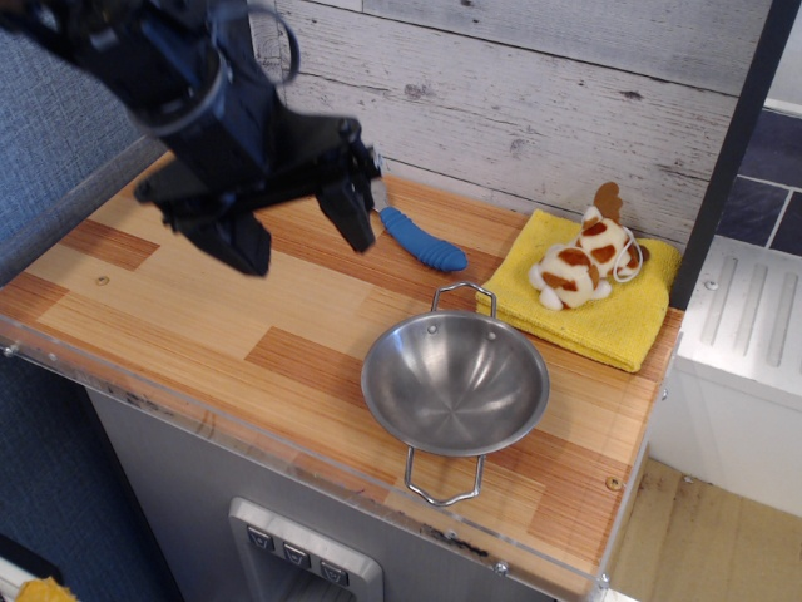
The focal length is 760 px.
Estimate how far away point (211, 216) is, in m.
0.325
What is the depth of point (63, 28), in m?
0.250
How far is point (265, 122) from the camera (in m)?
0.301
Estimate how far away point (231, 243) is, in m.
0.337
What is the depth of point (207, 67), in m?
0.266
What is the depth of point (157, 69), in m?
0.248
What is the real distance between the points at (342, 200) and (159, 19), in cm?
9.8
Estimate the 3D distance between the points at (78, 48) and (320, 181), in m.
0.104
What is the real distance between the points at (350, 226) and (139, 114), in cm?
9.8
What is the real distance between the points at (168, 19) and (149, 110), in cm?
3.3
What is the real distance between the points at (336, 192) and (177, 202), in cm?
7.3
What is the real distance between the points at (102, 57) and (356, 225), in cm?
12.1
